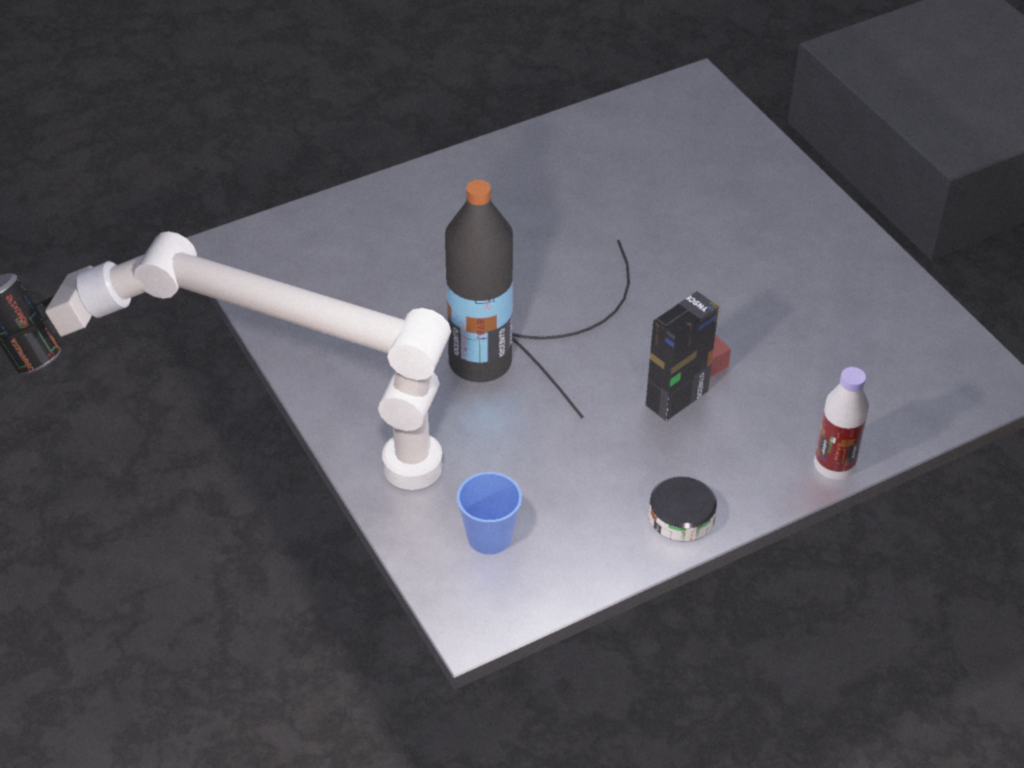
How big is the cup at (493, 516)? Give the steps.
Real size ~ 9.8 cm
Edge pixels: (483, 473), (502, 550)
Apparent size = sqrt((502 - 483)**2 + (550 - 473)**2) = 79 px
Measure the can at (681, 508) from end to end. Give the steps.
Real size ~ 8.4 cm
Edge pixels: (649, 508), (716, 508)
Apparent size = 716 - 649 = 67 px
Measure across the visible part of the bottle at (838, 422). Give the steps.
Real size ~ 5.2 cm
Edge pixels: (823, 419), (864, 427)
Apparent size = sqrt((864 - 823)**2 + (427 - 419)**2) = 42 px
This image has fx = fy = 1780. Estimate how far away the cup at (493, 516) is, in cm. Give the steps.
Distance from the camera = focal length * real size / apparent size = 1780 * 9.8 / 79 = 220.8 cm
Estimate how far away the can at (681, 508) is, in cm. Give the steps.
Distance from the camera = focal length * real size / apparent size = 1780 * 8.4 / 67 = 223.2 cm
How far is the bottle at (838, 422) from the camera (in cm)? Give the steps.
Distance from the camera = focal length * real size / apparent size = 1780 * 5.2 / 42 = 220.4 cm
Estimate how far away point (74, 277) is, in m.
2.343
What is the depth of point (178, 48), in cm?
405.1
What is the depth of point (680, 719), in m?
2.846
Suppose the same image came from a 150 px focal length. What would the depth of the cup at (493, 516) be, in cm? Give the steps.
Distance from the camera = focal length * real size / apparent size = 150 * 9.8 / 79 = 18.6 cm
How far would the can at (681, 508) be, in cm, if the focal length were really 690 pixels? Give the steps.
Distance from the camera = focal length * real size / apparent size = 690 * 8.4 / 67 = 86.5 cm
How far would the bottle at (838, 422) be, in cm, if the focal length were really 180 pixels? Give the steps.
Distance from the camera = focal length * real size / apparent size = 180 * 5.2 / 42 = 22.3 cm
